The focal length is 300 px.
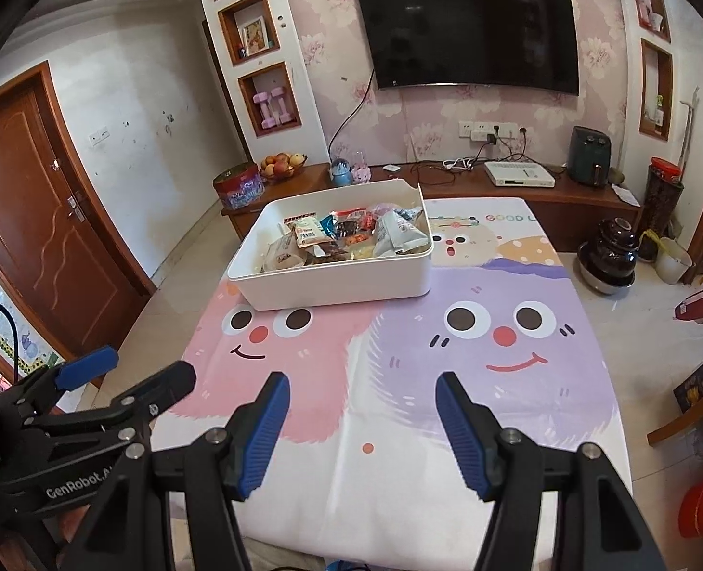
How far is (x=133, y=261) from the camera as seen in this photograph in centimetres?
171.7

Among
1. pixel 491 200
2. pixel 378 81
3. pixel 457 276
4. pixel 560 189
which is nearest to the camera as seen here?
pixel 457 276

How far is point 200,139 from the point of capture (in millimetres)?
2317

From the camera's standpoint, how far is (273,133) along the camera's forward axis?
1.44 metres

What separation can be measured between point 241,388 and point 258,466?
34.1cm

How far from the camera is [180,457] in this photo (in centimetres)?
6.7

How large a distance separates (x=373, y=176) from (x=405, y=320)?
1.25 meters

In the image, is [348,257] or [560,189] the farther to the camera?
[560,189]

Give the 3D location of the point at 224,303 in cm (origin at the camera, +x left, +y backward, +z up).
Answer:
(24.2, -52.4, -3.2)

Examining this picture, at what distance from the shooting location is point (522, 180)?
113.8 centimetres

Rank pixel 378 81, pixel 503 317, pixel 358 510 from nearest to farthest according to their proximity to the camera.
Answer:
pixel 358 510 < pixel 503 317 < pixel 378 81

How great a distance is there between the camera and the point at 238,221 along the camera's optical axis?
139.3cm

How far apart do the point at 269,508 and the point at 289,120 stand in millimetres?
1659

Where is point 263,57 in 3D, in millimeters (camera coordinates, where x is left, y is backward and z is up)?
(456, -1119, 1170)

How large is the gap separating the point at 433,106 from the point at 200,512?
5.411 ft

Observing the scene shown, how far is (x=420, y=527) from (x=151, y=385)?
26.7 cm

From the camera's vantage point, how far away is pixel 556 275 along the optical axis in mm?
392

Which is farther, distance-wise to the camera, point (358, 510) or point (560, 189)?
point (560, 189)

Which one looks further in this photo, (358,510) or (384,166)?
(384,166)

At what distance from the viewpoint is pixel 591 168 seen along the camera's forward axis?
1.02m

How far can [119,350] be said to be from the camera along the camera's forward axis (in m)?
1.52

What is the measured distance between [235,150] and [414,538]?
3.44 meters

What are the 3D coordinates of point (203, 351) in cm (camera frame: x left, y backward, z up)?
(25.2, -44.5, -10.9)
